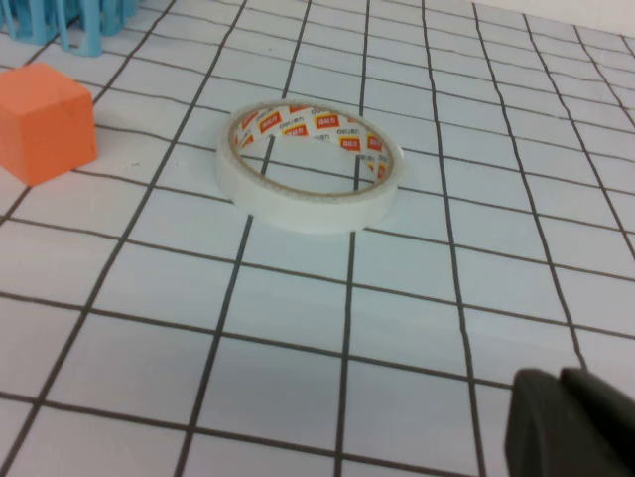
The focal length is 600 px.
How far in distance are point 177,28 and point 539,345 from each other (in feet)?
0.97

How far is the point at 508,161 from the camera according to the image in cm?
33.7

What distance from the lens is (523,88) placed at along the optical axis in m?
0.41

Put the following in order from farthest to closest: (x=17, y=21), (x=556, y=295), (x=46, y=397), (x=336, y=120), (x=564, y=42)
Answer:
(x=564, y=42), (x=17, y=21), (x=336, y=120), (x=556, y=295), (x=46, y=397)

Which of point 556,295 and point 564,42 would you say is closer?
point 556,295

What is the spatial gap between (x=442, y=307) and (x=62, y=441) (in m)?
0.14

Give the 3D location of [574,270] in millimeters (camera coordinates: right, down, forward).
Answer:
(121, 12, 275)

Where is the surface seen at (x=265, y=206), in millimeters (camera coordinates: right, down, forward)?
(-19, -17, 258)

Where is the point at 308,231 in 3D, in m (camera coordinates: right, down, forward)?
(-0.001, -0.006, 0.259)

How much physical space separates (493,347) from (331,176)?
113 millimetres

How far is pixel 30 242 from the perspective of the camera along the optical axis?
231mm

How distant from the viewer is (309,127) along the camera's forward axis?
12.20 inches

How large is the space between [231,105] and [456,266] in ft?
0.50

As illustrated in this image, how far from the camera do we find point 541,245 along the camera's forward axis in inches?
11.22

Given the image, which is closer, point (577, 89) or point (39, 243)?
point (39, 243)

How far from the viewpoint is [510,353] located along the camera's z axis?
9.10 inches

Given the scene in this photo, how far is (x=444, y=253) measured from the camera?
267mm

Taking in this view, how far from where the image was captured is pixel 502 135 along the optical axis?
358 mm

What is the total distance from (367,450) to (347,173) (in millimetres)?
148

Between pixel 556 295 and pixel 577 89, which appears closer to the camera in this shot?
pixel 556 295

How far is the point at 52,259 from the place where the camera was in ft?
0.74

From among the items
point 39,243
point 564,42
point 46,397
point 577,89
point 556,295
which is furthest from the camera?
point 564,42

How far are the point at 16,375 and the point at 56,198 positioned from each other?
88 millimetres
